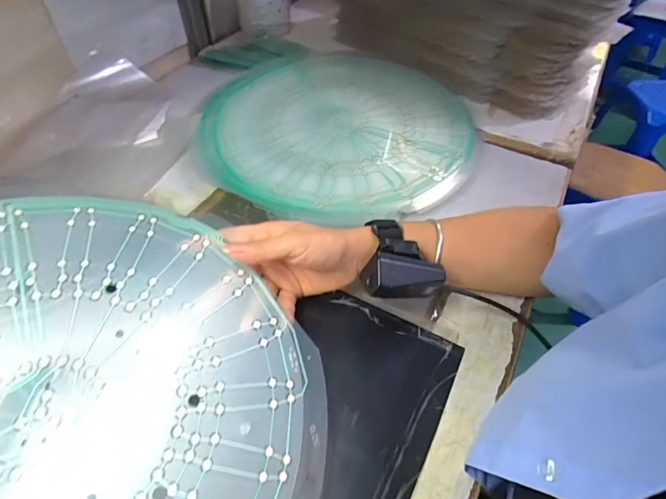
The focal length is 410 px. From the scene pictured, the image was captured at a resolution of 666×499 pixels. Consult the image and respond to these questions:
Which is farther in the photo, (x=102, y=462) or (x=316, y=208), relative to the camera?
(x=316, y=208)

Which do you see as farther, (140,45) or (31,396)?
(140,45)

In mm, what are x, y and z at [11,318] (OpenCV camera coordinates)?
(-230, 49, 292)

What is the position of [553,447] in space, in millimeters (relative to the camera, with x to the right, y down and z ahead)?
(126, 113, 232)

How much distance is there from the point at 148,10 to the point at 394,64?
0.388 meters

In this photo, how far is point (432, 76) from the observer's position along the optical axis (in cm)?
63.9

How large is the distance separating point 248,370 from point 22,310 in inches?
6.66

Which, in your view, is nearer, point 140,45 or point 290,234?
point 290,234

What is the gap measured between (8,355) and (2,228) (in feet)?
0.342

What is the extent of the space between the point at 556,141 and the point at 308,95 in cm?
35.2

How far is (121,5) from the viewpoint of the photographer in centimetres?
58.7

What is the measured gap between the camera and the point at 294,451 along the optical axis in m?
0.287

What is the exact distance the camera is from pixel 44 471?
0.817 feet

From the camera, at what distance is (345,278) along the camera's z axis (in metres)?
0.374

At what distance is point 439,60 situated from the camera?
624 millimetres

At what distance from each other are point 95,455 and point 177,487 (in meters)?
0.056

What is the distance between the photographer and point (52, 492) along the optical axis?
24.4 cm

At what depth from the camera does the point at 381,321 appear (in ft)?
1.263

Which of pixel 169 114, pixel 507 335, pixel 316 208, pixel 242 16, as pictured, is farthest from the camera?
pixel 242 16

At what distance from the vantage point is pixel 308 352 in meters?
0.327

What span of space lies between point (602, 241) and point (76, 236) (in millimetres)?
405

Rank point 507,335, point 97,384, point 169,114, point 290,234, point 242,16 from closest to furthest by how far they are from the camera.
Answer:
1. point 97,384
2. point 290,234
3. point 507,335
4. point 169,114
5. point 242,16

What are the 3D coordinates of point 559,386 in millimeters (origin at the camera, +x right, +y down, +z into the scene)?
(143, 87, 258)
